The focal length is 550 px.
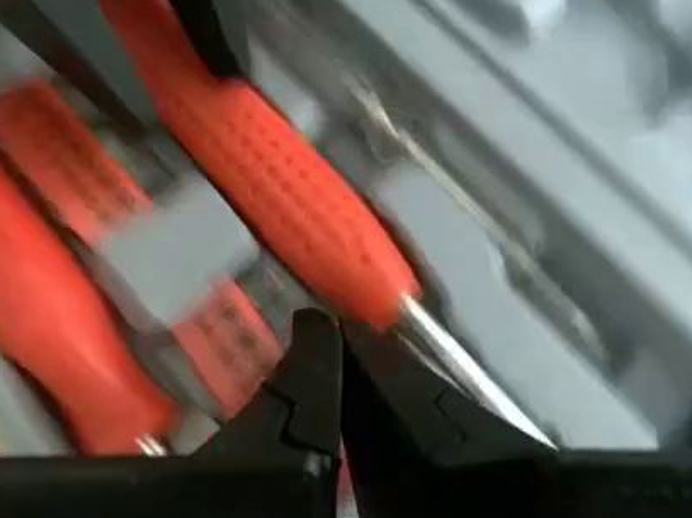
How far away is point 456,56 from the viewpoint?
0.441 feet

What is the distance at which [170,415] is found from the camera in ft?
0.349

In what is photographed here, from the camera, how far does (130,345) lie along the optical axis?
10.8 centimetres

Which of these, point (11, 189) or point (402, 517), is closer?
point (402, 517)

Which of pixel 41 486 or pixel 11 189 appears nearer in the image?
pixel 41 486

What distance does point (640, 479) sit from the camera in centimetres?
3.7

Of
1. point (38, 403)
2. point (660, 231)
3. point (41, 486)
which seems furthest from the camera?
point (660, 231)

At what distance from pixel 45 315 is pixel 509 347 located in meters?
0.093

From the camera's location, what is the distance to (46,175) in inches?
4.52

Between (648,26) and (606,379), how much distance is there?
3.74 inches

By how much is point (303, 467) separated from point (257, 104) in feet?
0.340

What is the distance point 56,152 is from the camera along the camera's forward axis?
0.384 feet

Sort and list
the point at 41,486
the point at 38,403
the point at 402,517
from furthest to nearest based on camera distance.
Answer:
the point at 38,403 > the point at 402,517 > the point at 41,486

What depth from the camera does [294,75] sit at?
134 mm

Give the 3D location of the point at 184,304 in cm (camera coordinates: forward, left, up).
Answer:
(11.1, 3.3, -0.9)

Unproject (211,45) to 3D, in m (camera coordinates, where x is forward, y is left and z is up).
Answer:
(0.119, 0.030, 0.048)

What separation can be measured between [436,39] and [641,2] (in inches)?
2.40

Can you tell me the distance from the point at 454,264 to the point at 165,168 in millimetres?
67

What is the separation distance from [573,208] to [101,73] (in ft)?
0.334

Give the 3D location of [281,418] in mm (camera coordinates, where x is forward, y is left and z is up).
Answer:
(65, 8, -19)

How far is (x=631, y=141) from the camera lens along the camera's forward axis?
0.136m

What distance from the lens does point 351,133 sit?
0.430ft
